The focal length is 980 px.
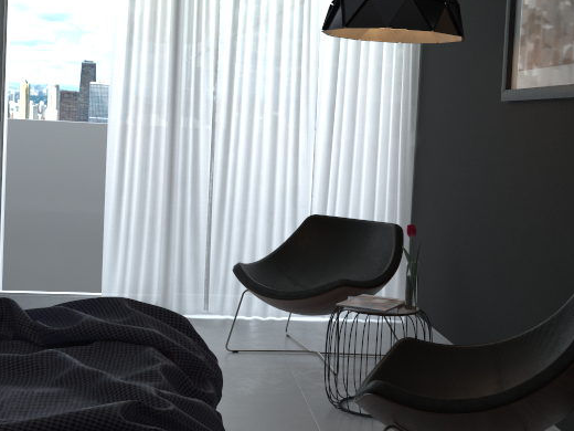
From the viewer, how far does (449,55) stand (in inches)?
207

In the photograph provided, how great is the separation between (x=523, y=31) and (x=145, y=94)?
8.04 ft

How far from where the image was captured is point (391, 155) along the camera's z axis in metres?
5.95

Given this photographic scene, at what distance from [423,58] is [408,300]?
222 cm

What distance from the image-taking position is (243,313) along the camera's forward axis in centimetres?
593

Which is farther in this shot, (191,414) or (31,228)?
(31,228)

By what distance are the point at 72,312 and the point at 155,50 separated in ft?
10.6

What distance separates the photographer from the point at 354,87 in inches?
229

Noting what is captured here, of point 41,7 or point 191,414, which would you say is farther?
point 41,7

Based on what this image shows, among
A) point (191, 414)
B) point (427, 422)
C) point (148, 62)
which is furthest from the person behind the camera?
point (148, 62)

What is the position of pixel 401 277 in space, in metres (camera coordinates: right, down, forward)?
(0.71, 0.39, 6.02)

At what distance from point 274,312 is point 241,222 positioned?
59cm

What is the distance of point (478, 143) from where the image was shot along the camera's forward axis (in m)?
4.72

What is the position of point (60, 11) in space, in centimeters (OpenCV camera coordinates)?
(-133, -119, 575)

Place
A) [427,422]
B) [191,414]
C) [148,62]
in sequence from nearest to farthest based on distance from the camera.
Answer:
[191,414] < [427,422] < [148,62]

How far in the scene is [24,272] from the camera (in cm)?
587

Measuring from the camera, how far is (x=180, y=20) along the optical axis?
570 cm

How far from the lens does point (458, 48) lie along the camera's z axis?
16.8 ft

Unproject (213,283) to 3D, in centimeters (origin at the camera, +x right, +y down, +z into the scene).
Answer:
(-44, 41, 587)

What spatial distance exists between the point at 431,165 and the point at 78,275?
2.20m

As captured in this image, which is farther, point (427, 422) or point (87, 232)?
point (87, 232)

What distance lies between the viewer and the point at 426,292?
557cm

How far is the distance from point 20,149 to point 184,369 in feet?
11.7
